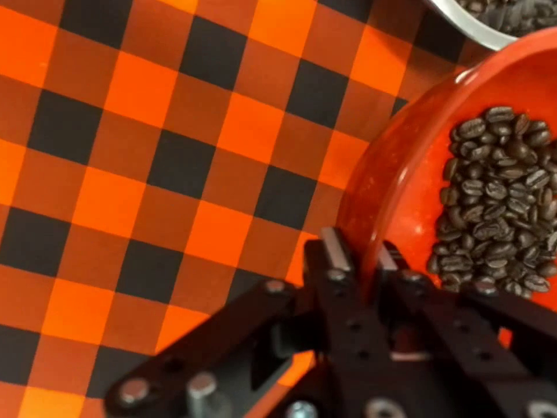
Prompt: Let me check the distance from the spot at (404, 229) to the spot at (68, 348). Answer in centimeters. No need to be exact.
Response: 25

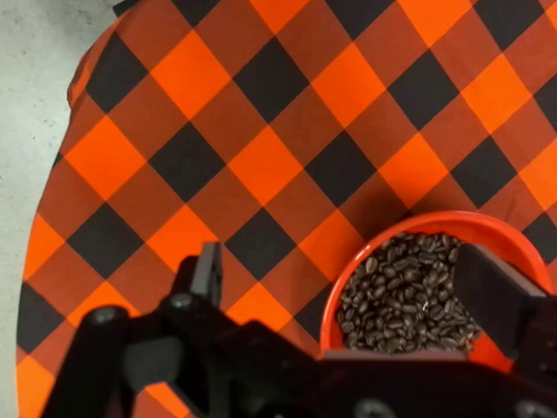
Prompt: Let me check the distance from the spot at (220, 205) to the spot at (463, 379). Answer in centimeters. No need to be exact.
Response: 23

